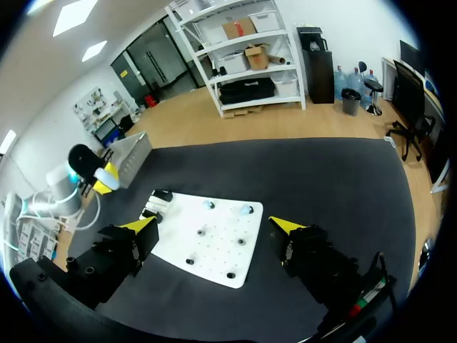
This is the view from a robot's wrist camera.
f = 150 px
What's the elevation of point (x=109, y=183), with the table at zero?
Its height is 16.1 centimetres.
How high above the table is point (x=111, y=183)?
Its height is 15.9 centimetres.
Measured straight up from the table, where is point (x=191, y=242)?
It's 0.0 centimetres up.
